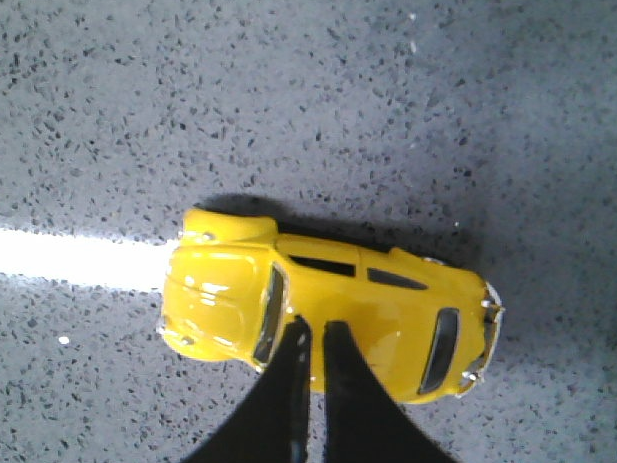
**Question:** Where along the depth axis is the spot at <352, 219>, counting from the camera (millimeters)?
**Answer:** 167 mm.

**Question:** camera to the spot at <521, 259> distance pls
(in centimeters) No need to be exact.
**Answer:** 17 cm.

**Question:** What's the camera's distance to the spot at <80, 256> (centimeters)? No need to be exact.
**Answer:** 17 cm.

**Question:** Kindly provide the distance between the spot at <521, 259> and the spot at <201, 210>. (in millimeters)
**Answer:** 109 mm.

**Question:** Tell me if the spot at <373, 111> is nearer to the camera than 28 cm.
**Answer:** Yes.

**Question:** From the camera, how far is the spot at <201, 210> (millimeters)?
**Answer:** 154 mm.

